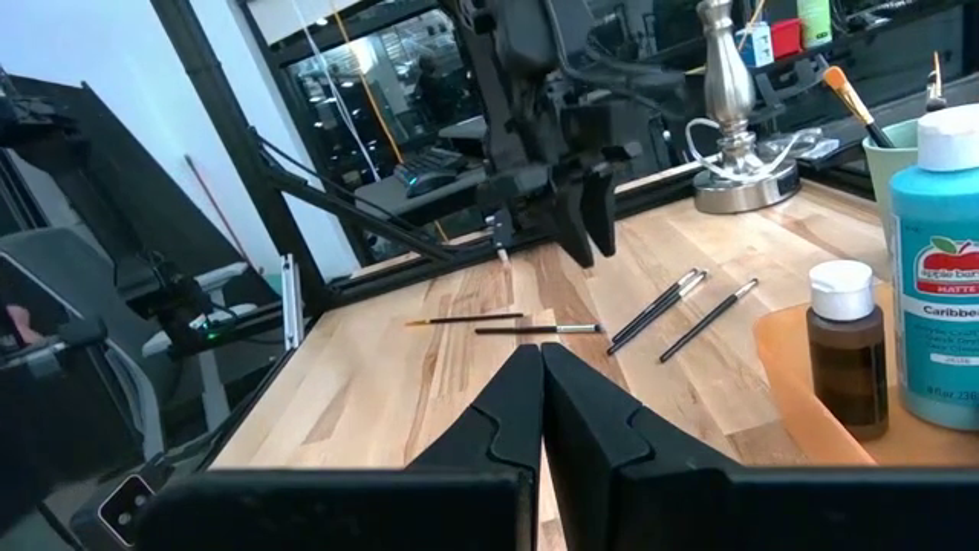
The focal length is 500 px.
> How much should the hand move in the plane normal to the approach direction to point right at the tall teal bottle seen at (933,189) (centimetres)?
right: 18.2 / up: 1.5
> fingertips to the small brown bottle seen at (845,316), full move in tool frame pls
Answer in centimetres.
right: 16.2 / down: 5.0 / forward: 12.8
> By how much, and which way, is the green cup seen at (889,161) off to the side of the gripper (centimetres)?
right: 27.5
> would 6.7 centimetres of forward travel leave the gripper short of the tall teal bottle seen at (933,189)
yes
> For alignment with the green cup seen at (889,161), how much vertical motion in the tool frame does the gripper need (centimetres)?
up: 0.7
